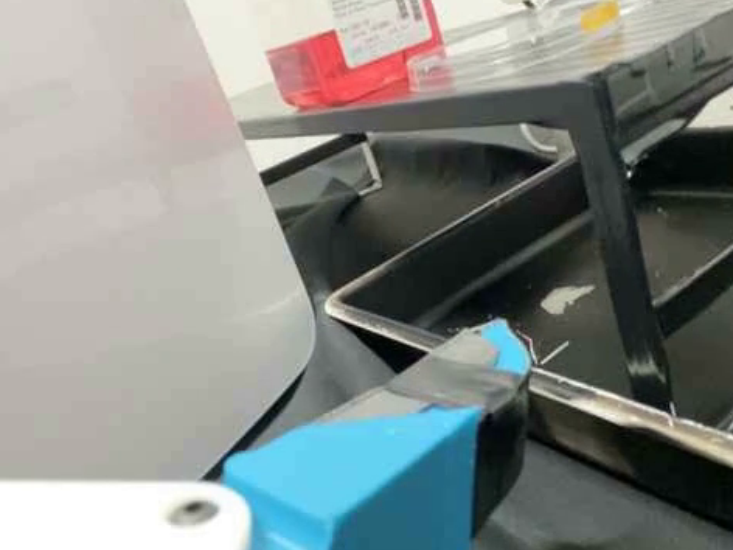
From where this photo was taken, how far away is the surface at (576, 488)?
The depth is 264 mm.
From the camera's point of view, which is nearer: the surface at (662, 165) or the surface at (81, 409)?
The surface at (81, 409), I think.
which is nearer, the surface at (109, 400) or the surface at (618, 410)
Pretty sure it's the surface at (618, 410).
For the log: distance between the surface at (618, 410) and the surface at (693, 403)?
I get 74 mm.
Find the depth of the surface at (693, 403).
About 285 mm.
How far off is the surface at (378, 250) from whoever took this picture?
Somewhere near 593 mm.
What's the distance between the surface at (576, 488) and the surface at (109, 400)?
About 207 mm apart.
